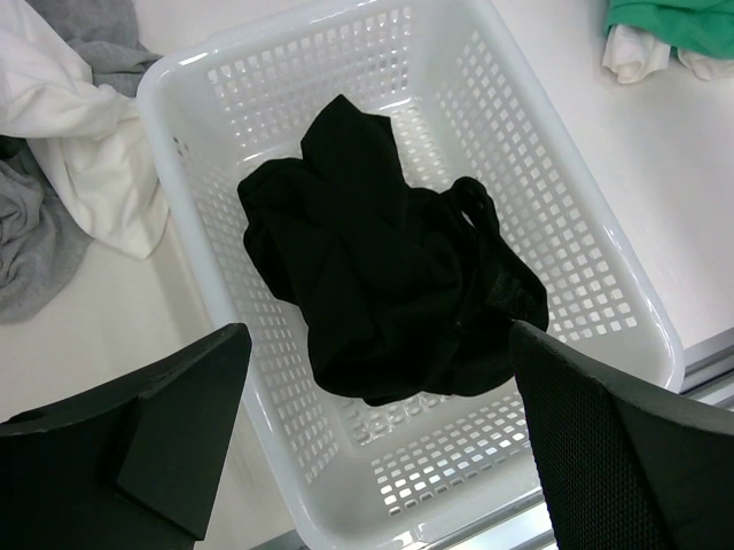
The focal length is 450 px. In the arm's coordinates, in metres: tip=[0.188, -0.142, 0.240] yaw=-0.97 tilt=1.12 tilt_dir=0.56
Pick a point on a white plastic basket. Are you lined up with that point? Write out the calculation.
White plastic basket: pixel (396, 476)
Spot straight below the gripper: (361, 357)
Error right in the picture ≈ 0.026 m
Error up in the picture ≈ -0.076 m
Picture right, in the arm's axes = (cos(yaw), sin(yaw)) = (cos(-0.97), sin(-0.97)) = (0.565, -0.825)
Picture up, in the arm's axes = (-sin(yaw), cos(yaw)) = (0.825, 0.565)
Move = error right · picture right + error up · picture up = 0.026 · (0.565, -0.825) + (-0.076) · (0.825, 0.565) = (-0.048, -0.064) m
Goal = tip + move = (0.188, -0.142) + (-0.048, -0.064) = (0.140, -0.206) m
Distance to move = √((-0.048)² + (-0.064)²) = 0.080 m
Lined up (within 0.02 m)? 0.080 ≥ 0.02, so no
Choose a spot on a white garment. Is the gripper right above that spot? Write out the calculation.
White garment: pixel (83, 128)
Spot straight below the gripper: (361, 357)
Error right in the picture ≈ -0.194 m
Error up in the picture ≈ 0.154 m
Picture right, in the arm's axes = (cos(yaw), sin(yaw)) = (cos(-0.97), sin(-0.97)) = (0.565, -0.825)
Picture up, in the arm's axes = (-sin(yaw), cos(yaw)) = (0.825, 0.565)
Move = error right · picture right + error up · picture up = -0.194 · (0.565, -0.825) + 0.154 · (0.825, 0.565) = (0.017, 0.247) m
Goal = tip + move = (0.188, -0.142) + (0.017, 0.247) = (0.205, 0.105) m
Distance to move = √(0.017² + 0.247²) = 0.248 m
Lined up (within 0.02 m)? 0.248 ≥ 0.02, so no
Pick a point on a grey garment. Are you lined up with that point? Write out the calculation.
Grey garment: pixel (44, 243)
Spot straight below the gripper: (361, 357)
Error right in the picture ≈ -0.248 m
Error up in the picture ≈ 0.090 m
Picture right, in the arm's axes = (cos(yaw), sin(yaw)) = (cos(-0.97), sin(-0.97)) = (0.565, -0.825)
Picture up, in the arm's axes = (-sin(yaw), cos(yaw)) = (0.825, 0.565)
Move = error right · picture right + error up · picture up = -0.248 · (0.565, -0.825) + 0.090 · (0.825, 0.565) = (-0.066, 0.255) m
Goal = tip + move = (0.188, -0.142) + (-0.066, 0.255) = (0.122, 0.113) m
Distance to move = √((-0.066)² + 0.255²) = 0.263 m
Lined up (within 0.02 m)? 0.263 ≥ 0.02, so no
